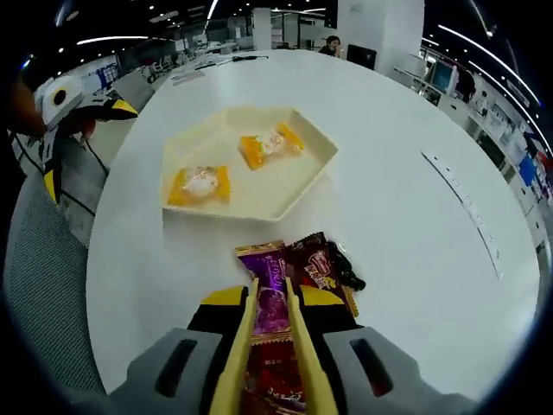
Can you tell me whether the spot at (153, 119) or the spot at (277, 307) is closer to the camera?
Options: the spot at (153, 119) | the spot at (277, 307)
the spot at (277, 307)
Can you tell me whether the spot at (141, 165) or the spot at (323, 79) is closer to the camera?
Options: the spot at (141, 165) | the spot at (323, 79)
the spot at (141, 165)
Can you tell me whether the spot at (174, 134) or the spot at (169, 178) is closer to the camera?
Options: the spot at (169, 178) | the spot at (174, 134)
the spot at (169, 178)
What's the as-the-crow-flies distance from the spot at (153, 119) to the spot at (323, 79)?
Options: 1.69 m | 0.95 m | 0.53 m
0.53 m
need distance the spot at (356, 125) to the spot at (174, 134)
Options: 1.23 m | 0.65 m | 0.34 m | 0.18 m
0.34 m
